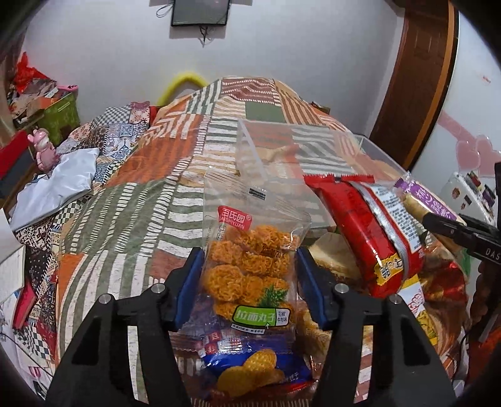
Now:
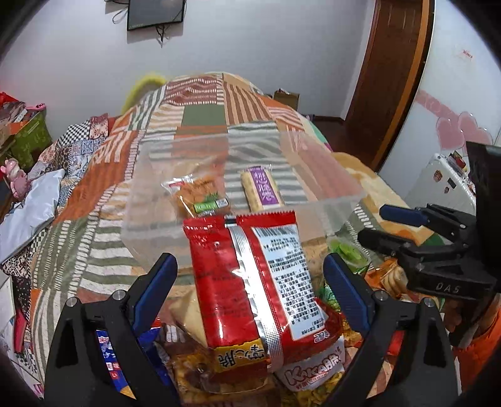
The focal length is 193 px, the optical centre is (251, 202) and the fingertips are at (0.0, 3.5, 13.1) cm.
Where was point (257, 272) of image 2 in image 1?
[379, 209]
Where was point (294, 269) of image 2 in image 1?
[398, 207]
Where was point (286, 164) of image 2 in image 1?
[345, 163]
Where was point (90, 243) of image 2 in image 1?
[167, 206]
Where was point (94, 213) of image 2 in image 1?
[172, 177]
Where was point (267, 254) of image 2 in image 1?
[379, 197]
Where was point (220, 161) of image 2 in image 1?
[291, 152]
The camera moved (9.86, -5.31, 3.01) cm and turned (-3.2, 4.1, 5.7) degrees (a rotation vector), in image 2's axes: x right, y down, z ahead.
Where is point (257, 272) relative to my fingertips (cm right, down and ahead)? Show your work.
Same point in image 1: (379, 209)
Lens distortion: too large to triangulate
Estimated depth ≈ 10.6 cm
Right of the camera ≈ 0.4 cm
Down from the camera ≈ 4.1 cm
Offset = (right, down, depth) − fingertips = (0.4, 4.1, 10.6) − (0.0, 3.5, 13.1) = (0.4, 0.6, -2.5) cm
Between the fingers? maybe
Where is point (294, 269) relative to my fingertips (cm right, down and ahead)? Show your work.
Same point in image 1: (398, 207)
Lens distortion: too large to triangulate
Estimated depth ≈ 11.1 cm
Right of the camera ≈ 2.7 cm
Down from the camera ≈ 4.2 cm
Offset = (right, down, depth) − fingertips = (2.7, 4.2, 11.1) − (0.0, 3.5, 13.1) = (2.7, 0.7, -2.0) cm
Between the fingers? maybe
